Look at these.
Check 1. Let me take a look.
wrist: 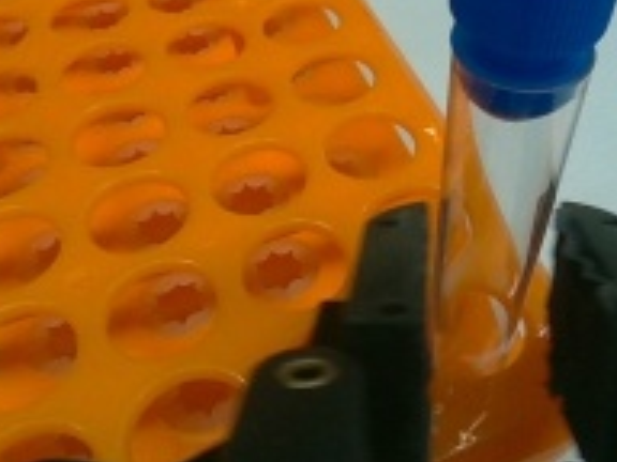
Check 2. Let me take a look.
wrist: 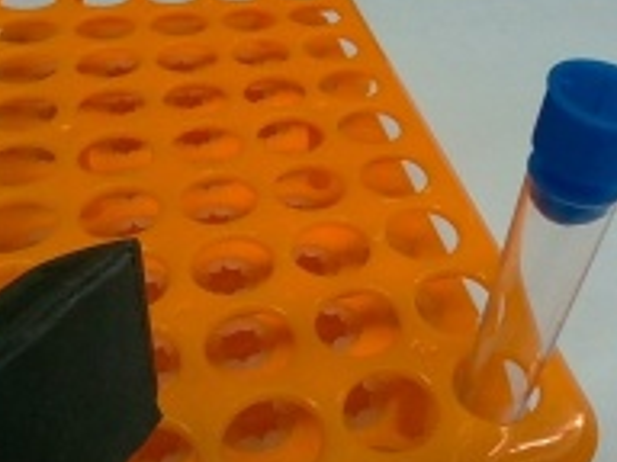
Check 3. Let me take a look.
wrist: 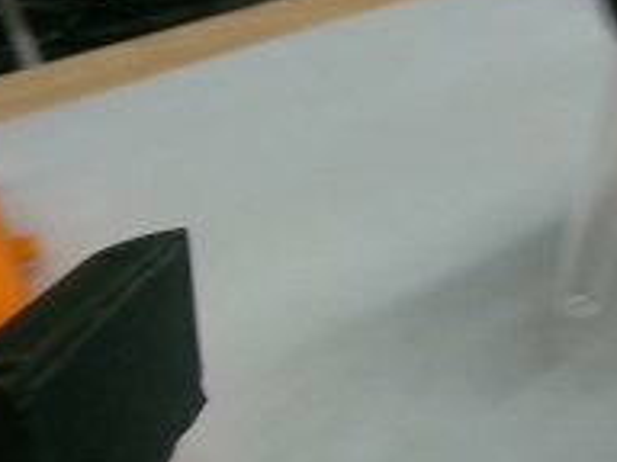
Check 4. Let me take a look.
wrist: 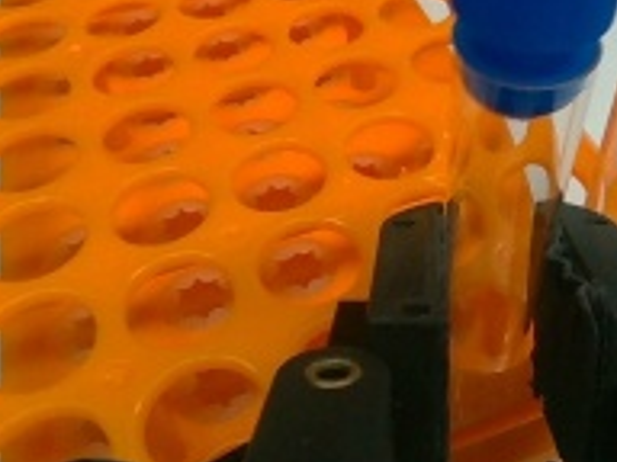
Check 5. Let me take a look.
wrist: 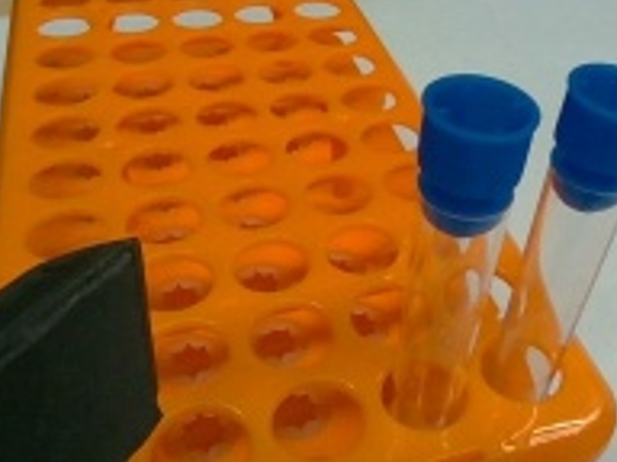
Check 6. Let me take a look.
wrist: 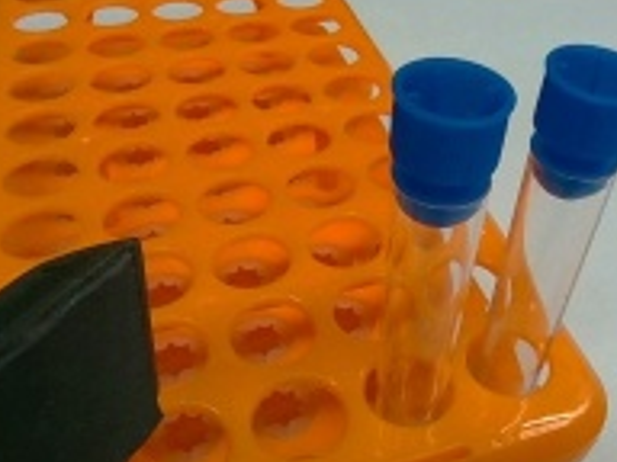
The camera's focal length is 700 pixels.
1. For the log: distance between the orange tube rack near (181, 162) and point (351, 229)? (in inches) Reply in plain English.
Straight-line distance, the orange tube rack near (181, 162) to point (351, 229): 2.1 inches.
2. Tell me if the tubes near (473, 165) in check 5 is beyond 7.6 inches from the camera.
nope
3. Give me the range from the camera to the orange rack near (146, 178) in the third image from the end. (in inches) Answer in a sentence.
The z-distance from the camera to the orange rack near (146, 178) in the third image from the end is 5.7 inches.
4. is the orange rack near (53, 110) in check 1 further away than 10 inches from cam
nope
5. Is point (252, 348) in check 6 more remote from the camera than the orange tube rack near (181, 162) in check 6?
nope
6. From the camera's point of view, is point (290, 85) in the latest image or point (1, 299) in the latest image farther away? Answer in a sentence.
Comparing point (1, 299) in the latest image with point (290, 85) in the latest image, the object at greater depth is point (290, 85) in the latest image.
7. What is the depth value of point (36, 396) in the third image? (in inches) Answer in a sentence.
Point (36, 396) in the third image sits 2.6 inches from the camera.
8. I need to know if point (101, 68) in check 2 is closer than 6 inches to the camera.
nope
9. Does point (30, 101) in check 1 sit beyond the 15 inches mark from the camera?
nope
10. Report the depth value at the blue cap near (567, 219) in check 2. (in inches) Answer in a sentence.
The camera is separated from the blue cap near (567, 219) in check 2 by 3.9 inches.
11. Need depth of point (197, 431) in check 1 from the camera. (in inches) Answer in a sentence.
From where the picture was taken, point (197, 431) in check 1 is about 4.3 inches away.
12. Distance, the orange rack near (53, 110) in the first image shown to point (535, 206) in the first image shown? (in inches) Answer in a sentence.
The segment joining the orange rack near (53, 110) in the first image shown and point (535, 206) in the first image shown has a length of 4.6 inches.
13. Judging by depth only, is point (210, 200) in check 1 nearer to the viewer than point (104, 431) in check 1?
nope
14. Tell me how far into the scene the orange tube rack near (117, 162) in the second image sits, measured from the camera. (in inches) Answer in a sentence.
The camera sees the orange tube rack near (117, 162) in the second image at a depth of 7.6 inches.
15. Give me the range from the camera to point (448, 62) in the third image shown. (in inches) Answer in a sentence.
The camera is separated from point (448, 62) in the third image shown by 16.1 inches.
